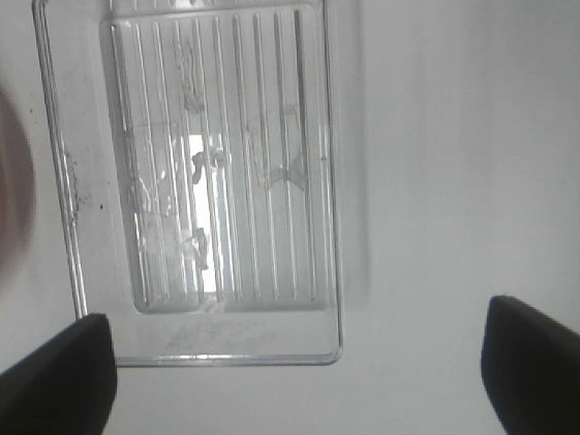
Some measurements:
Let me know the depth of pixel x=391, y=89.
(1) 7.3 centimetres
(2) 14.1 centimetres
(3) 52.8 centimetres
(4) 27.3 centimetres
(4) 27.3 centimetres
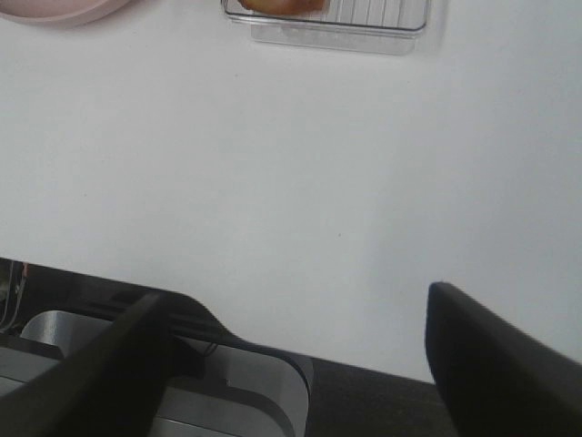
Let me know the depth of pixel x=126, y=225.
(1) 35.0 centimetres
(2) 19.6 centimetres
(1) 35.0 centimetres
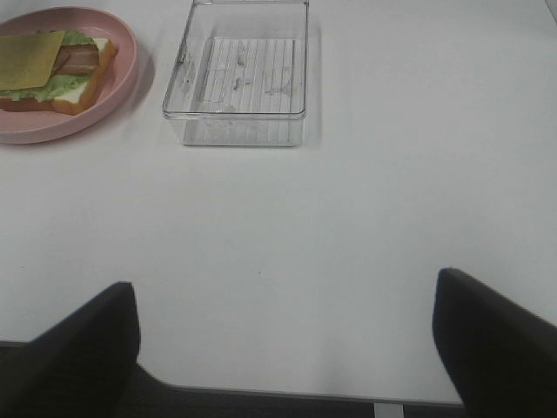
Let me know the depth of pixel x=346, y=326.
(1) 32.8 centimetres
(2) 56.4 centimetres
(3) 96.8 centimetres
(1) 32.8 centimetres
